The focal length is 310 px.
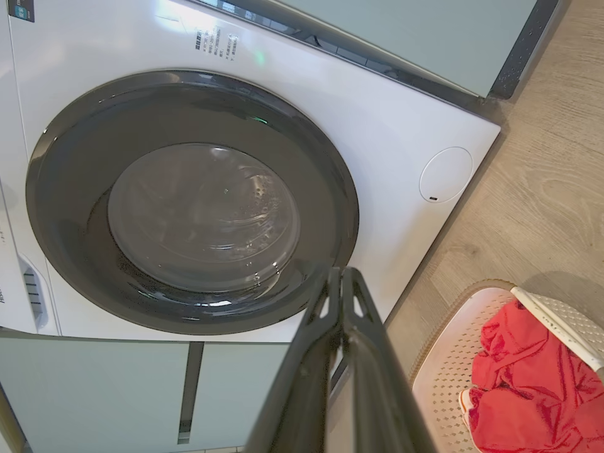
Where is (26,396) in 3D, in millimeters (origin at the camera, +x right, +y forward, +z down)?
(-617, 734, 381)

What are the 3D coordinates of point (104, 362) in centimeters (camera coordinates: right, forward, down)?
(-42.3, 70.5, 29.3)

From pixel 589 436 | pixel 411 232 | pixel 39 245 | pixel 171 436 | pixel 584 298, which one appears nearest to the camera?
pixel 589 436

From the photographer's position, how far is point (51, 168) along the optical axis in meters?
0.444

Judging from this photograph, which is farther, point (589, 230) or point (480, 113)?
point (480, 113)

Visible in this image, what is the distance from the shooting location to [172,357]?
0.732 m

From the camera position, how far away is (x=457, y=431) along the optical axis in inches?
18.33

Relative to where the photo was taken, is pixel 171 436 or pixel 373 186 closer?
pixel 373 186

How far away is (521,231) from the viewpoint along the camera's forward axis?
49.2cm

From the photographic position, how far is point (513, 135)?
0.536 m

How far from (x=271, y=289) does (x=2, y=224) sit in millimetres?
436

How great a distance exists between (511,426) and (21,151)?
2.527ft

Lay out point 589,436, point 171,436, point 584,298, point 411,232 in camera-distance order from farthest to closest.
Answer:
point 171,436
point 411,232
point 584,298
point 589,436

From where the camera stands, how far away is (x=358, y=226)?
1.814 feet

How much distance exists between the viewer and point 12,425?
31.26 inches

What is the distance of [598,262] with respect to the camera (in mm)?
374

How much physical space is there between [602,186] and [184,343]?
82.0cm

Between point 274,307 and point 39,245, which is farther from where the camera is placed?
point 274,307

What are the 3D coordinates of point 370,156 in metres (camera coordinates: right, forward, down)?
(0.117, 0.518, -0.120)

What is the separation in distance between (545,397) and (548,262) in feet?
0.659

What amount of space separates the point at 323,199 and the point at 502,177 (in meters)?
0.347

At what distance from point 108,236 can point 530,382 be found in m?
0.662

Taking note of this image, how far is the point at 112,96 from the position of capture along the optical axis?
398 millimetres
